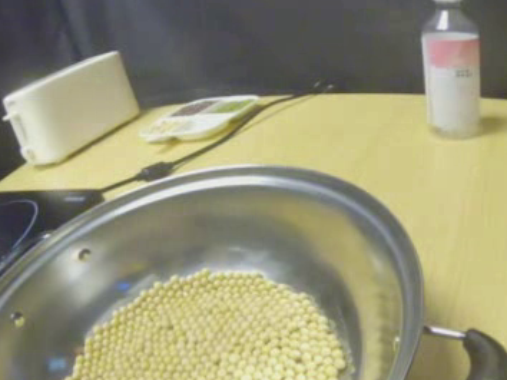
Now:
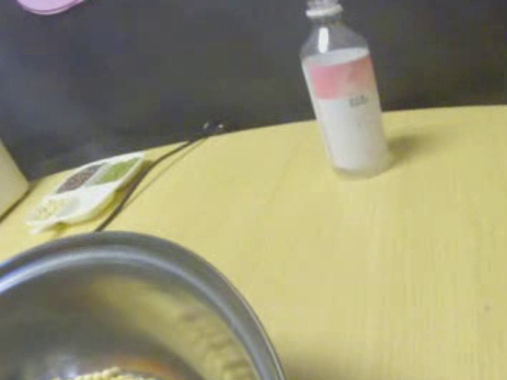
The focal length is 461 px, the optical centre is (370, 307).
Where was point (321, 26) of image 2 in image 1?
[443, 9]
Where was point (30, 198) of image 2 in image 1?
[142, 120]
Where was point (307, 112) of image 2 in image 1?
[416, 79]
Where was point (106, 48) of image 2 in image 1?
[239, 2]
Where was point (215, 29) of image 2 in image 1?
[343, 2]
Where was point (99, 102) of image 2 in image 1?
[221, 50]
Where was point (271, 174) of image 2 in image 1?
[373, 128]
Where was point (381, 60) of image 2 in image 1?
[485, 49]
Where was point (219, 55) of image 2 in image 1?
[343, 25]
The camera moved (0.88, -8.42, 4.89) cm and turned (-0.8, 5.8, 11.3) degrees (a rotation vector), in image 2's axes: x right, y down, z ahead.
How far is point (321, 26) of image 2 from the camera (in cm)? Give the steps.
Same point in image 1: (443, 9)
Lens distortion: too large to triangulate
Depth ≈ 32.5 cm
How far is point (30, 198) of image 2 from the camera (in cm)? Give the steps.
Same point in image 1: (142, 120)
Lens distortion: too large to triangulate
Depth ≈ 58.9 cm
